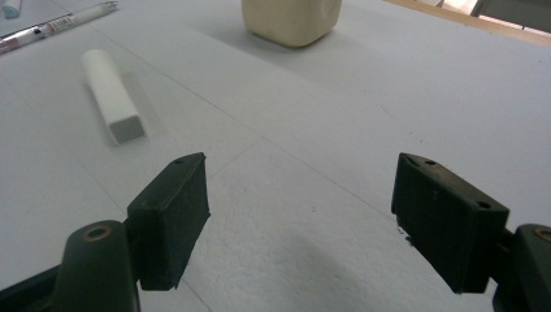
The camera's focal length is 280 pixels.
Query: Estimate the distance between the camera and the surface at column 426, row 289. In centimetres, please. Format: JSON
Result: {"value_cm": 12.8}
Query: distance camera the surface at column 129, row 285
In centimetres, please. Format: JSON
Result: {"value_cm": 5.0}
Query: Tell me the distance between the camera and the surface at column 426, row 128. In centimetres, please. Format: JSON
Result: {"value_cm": 20.2}
